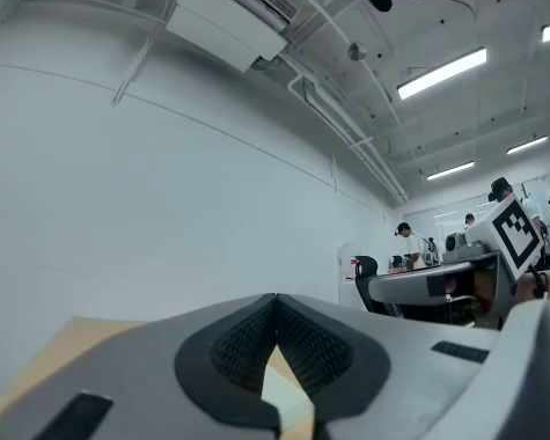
Tell me how far into the scene the point at (x=284, y=162) sits, measured from the camera.
[A] 73 in
[B] 153 in
[C] 35 in
A
quick check: the point at (x=178, y=255) or the point at (x=317, y=286) closer to cam?
[A] the point at (x=317, y=286)
[B] the point at (x=178, y=255)
B
Let me know the depth of the point at (x=171, y=99).
[A] 43 in
[B] 65 in
A
